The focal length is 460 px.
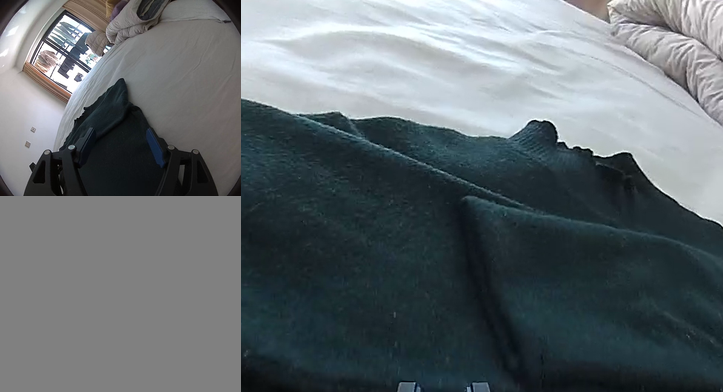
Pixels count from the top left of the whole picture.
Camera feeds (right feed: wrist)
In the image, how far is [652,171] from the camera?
438 mm

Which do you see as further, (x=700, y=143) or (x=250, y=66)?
(x=700, y=143)

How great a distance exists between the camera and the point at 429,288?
0.17 meters

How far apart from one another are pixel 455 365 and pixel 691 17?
4.061 ft

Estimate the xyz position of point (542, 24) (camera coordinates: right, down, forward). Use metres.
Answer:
(0.121, -0.337, 0.850)

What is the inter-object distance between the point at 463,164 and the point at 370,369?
5.51 inches

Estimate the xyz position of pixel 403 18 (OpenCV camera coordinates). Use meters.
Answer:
(-0.086, -0.208, 0.500)

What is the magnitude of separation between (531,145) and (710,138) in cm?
58.7

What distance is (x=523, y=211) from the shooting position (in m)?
0.22

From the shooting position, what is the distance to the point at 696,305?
239mm

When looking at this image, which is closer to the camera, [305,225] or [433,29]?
[305,225]

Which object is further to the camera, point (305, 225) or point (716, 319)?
point (716, 319)

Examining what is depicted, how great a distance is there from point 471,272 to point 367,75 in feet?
0.67

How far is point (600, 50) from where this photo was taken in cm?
90.4

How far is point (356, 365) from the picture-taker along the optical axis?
0.13 metres

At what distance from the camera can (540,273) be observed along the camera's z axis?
0.639 feet

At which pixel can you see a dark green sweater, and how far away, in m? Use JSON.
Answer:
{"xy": [337, 262], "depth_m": 0.157}

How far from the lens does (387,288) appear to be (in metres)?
0.16
